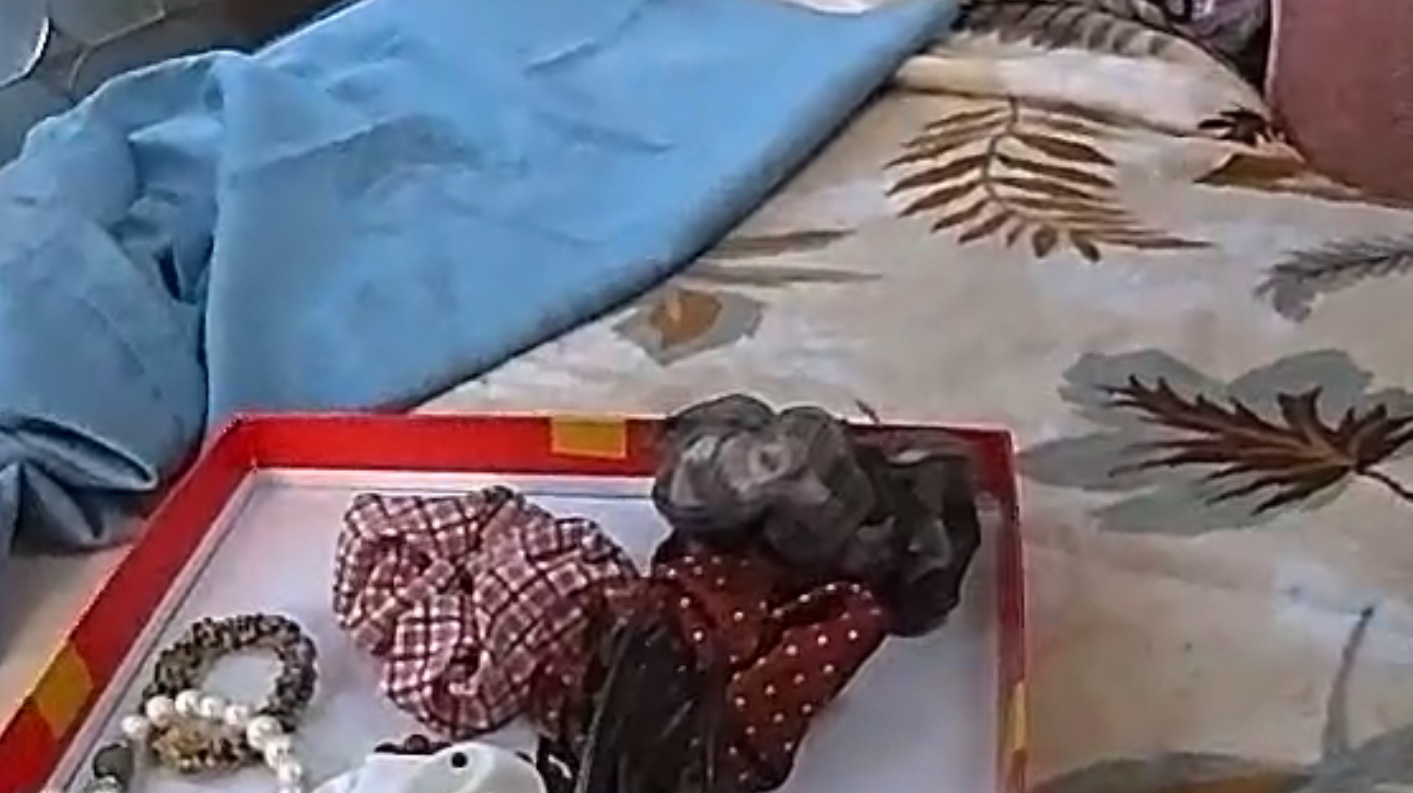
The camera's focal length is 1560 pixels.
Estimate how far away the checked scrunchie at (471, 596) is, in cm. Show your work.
Actual size: about 7.5 cm
Edge pixels: (340, 620), (611, 608)
Apparent size = sqrt((611 - 340)^2 + (620 - 608)^2) = 271 px
Distance = focal length * actual size / apparent size = 1560 * 7.5 / 271 = 43.2 cm
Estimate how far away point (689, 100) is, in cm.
78.8
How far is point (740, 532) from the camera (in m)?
0.427
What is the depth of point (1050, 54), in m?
0.794
